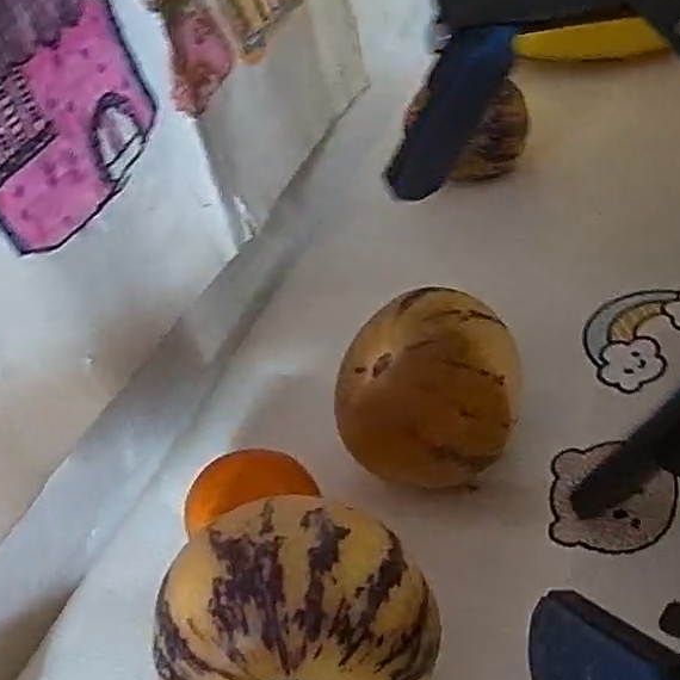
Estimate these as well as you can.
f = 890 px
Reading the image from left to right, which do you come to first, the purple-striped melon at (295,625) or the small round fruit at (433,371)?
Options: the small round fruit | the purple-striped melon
the purple-striped melon

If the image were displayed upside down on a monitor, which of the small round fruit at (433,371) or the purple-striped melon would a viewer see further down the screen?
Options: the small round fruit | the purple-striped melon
the small round fruit

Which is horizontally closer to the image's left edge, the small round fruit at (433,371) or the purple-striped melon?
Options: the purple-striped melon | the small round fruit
the purple-striped melon

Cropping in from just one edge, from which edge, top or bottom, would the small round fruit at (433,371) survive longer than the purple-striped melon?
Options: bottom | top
bottom

